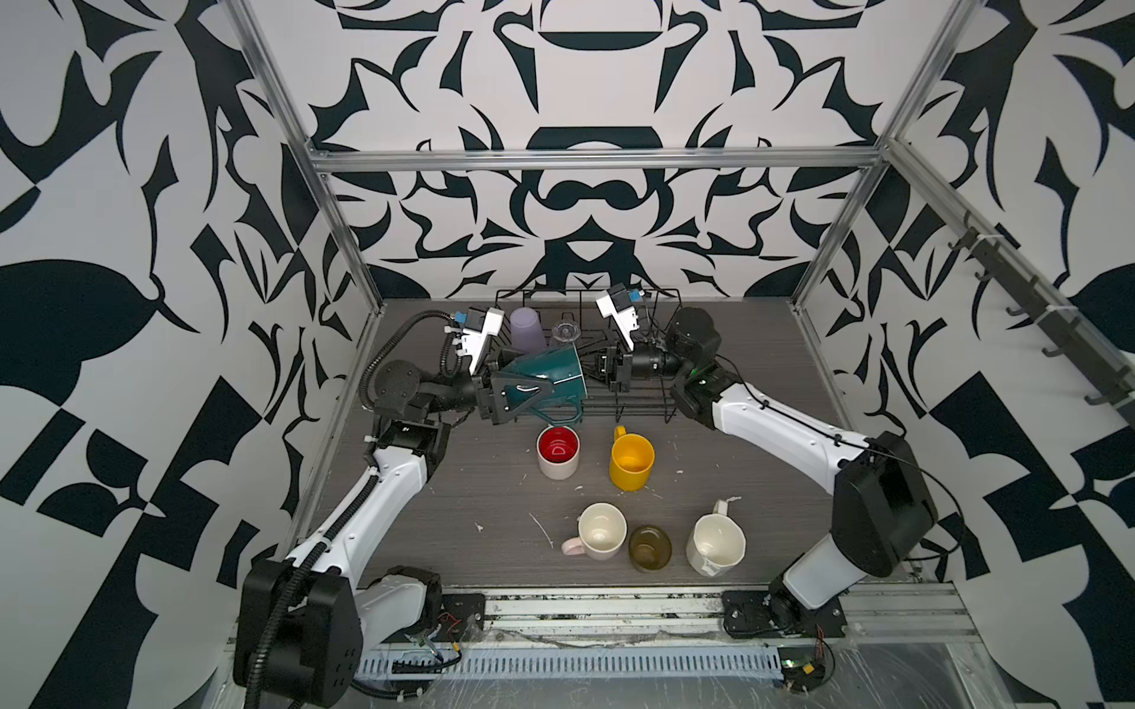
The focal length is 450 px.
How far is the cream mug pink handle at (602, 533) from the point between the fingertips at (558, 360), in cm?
37.5
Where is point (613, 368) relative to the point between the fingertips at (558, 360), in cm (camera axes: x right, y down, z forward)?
8.1, 1.1, -1.6
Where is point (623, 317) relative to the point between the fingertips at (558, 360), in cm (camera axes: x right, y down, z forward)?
9.4, -6.3, -2.6
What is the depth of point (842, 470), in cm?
46.8
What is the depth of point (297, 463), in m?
0.943
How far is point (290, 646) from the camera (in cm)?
41.0
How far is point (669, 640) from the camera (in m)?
0.733
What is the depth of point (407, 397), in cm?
53.8
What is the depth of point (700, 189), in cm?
103.3
